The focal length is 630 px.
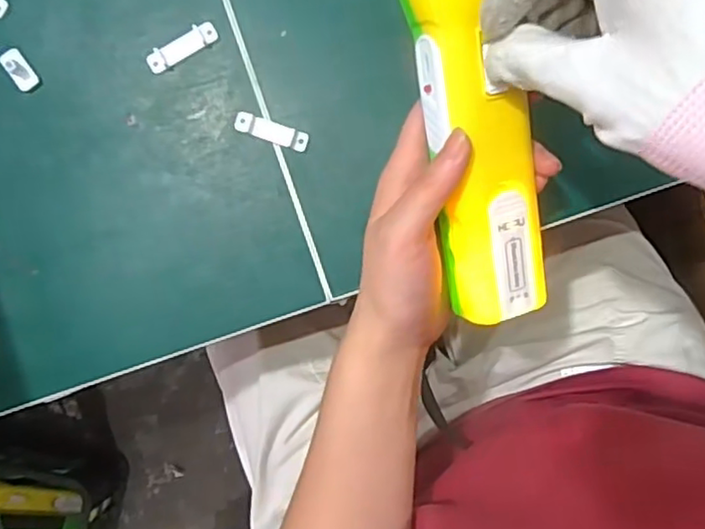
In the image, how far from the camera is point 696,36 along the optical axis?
0.18 m

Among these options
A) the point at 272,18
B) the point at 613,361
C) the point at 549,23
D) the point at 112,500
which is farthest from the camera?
the point at 112,500

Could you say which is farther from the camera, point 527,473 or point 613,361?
point 613,361

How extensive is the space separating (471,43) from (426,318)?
119 mm

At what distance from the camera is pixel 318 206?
33.5cm

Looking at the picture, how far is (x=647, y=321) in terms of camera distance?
43.0cm

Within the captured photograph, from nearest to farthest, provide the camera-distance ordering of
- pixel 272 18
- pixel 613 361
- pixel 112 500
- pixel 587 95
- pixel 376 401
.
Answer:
pixel 587 95, pixel 376 401, pixel 272 18, pixel 613 361, pixel 112 500

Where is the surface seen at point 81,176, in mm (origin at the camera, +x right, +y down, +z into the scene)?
(-136, -44, 340)

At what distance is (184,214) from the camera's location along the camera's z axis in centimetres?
33.7

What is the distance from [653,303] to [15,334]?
15.83 inches

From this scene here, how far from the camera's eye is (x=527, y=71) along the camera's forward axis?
0.763 feet

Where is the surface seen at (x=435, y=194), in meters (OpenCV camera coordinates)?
(0.034, -0.028, 0.260)

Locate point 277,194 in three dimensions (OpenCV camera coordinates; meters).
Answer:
(-0.038, -0.035, 0.334)

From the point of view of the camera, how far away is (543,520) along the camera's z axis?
254mm

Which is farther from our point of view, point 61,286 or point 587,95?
point 61,286

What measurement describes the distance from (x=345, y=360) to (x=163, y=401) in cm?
85.6

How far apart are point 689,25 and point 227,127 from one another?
221 mm

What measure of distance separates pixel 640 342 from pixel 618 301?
0.03 m

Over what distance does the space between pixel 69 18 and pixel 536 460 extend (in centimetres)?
32.5

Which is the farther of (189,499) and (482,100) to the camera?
(189,499)

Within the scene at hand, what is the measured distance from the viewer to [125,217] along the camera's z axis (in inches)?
13.35

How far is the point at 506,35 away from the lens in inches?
9.34

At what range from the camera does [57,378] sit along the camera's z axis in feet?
1.12
